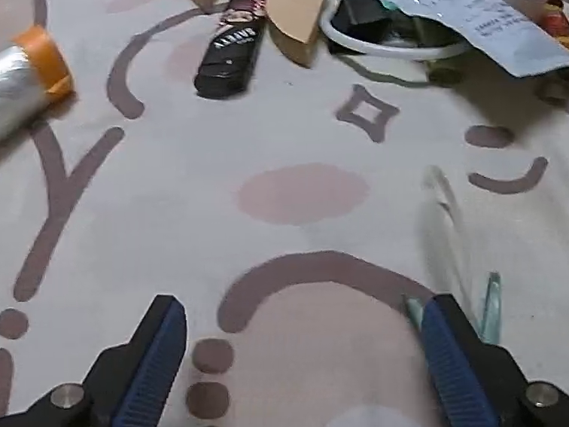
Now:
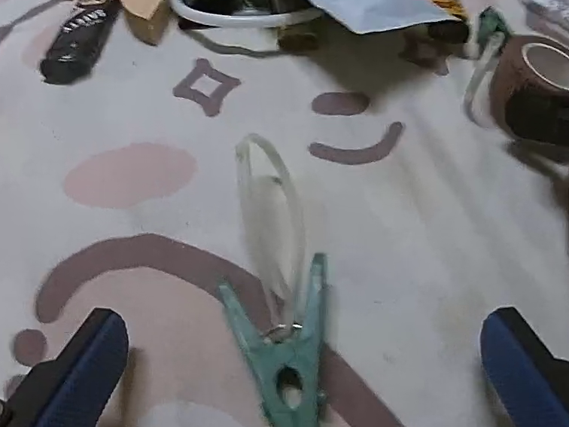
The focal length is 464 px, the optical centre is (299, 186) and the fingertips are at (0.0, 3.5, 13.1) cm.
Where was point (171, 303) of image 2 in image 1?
[356, 316]
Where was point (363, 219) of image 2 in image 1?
[519, 244]
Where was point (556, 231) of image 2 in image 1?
out of view
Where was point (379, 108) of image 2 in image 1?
[523, 142]
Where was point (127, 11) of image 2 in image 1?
[279, 32]
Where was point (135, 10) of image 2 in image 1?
[290, 32]
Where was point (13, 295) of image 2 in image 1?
[195, 305]
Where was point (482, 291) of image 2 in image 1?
out of view
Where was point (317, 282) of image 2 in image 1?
[496, 299]
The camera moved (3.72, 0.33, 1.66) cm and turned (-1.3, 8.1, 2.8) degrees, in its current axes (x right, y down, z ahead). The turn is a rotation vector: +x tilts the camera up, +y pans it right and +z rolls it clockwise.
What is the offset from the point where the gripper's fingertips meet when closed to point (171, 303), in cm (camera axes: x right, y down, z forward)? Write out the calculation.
In image 1: (356, 316)
Lens distortion: small
With the camera's turn undone = (356, 316) rotated by (1.3, -8.1, -2.8) degrees = (296, 302)
Shift in x = 296 - 171 = 125 px
Pixels from centre = 296 - 299 = -3 px
Depth = (focal length · move right - pixels from centre · move ahead) / shift = (464 · 3.72 - (-3) · 1.66) / 125 = (1726.08 - (-4.98)) / 125 = 1731.06 / 125 = 13.8 cm
Right of the camera ≈ -4.0 cm
Down from the camera ≈ 3.7 cm
Offset = (right, down, depth) - fingertips = (-4.0, 3.7, 13.8) - (0.0, 3.5, 13.1) = (-4.0, 0.2, 0.7) cm
Is that point where the fingertips would close? maybe
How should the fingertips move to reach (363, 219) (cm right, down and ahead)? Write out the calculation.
In image 1: (519, 244)
Lens distortion: too large to triangulate
Depth by eye ≈ 14.8 cm
Right of the camera = (x - centre x) · depth / focal length = (363 - 299) · 14.8 / 464 = 2.0 cm
Down from the camera = (y - centre y) · depth / focal length = (219 - 186) · 14.8 / 464 = 1.1 cm
Offset = (right, down, depth) - fingertips = (2.0, 1.1, 14.8) - (0.0, 3.5, 13.1) = (2.0, -2.4, 1.7) cm
Is that point where the fingertips would close? no
